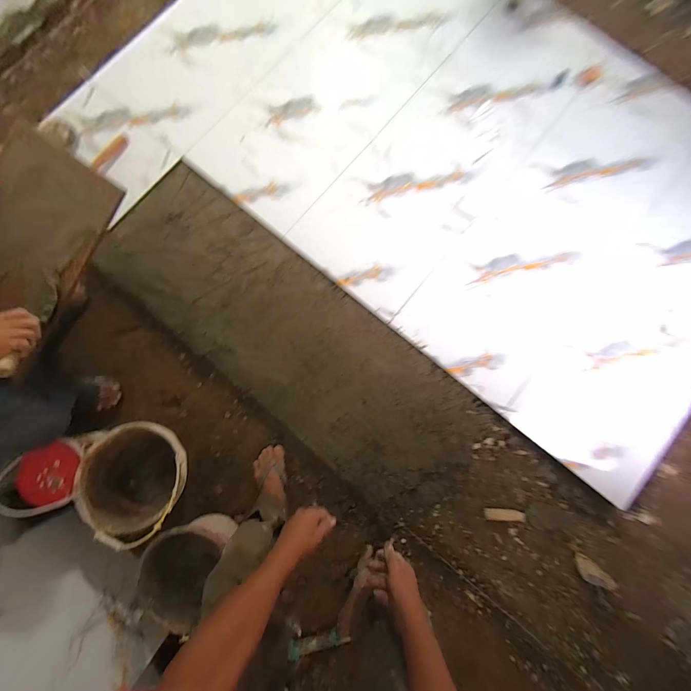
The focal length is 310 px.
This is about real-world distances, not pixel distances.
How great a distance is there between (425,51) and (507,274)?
0.921m

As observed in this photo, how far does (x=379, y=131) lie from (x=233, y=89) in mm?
608

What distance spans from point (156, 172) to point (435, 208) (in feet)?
3.457

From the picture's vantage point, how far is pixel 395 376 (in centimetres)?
109.3

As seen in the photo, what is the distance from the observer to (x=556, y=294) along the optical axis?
3.703ft

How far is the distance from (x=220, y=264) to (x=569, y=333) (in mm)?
1296

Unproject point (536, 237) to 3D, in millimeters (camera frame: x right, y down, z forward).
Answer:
(687, -388, 1113)

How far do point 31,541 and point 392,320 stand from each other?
1254 mm

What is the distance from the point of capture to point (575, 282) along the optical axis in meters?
1.105

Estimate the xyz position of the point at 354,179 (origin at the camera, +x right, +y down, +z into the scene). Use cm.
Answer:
(3.4, -63.2, 117.8)

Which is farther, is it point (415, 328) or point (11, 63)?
point (11, 63)

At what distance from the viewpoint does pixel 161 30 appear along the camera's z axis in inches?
49.89

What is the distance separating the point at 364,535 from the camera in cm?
105.9

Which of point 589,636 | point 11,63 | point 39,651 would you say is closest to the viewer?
point 39,651

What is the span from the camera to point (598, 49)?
1212 millimetres

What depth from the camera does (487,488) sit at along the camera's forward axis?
3.483ft

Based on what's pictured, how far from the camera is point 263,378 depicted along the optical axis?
42.09 inches

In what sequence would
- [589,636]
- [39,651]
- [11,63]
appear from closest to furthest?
[39,651], [589,636], [11,63]

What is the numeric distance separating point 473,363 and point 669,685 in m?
1.184

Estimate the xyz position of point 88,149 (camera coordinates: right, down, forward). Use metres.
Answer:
(-0.983, -0.748, 1.182)

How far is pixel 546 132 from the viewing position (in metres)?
1.185

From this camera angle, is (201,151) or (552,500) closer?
(552,500)

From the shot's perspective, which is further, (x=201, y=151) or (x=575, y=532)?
(x=201, y=151)
